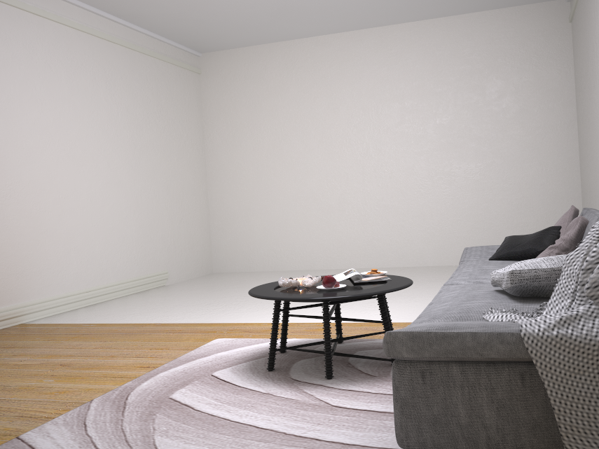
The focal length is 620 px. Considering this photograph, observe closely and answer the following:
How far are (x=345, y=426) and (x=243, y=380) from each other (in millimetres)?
926

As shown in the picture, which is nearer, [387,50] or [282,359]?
[282,359]

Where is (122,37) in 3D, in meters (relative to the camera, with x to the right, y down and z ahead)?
(-2.08, -2.21, 7.36)

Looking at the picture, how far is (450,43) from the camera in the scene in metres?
7.87

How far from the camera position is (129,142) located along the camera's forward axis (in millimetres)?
7390

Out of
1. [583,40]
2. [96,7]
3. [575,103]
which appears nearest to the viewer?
[583,40]

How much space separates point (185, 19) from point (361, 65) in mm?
2380

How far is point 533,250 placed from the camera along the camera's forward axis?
3887 millimetres

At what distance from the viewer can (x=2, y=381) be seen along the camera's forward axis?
3698 millimetres

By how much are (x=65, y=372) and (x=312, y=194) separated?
5.23m

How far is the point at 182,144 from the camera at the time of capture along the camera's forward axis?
8.53 m

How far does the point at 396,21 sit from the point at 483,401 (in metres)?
6.87

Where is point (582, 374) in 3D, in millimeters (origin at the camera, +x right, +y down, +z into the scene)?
(810, 429, 1755)

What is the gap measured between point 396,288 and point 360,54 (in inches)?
224

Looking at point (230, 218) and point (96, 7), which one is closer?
point (96, 7)

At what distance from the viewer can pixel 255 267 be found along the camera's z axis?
8.96 metres

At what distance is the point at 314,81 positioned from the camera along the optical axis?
8.51 meters

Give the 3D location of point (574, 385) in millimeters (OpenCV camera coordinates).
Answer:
(788, 461, 1756)

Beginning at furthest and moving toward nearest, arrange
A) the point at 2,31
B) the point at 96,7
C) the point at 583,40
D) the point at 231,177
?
the point at 231,177 → the point at 96,7 → the point at 583,40 → the point at 2,31

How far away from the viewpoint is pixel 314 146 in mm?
8563

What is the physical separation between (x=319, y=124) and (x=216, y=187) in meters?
1.80

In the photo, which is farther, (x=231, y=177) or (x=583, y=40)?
(x=231, y=177)

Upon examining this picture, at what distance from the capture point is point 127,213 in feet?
23.9
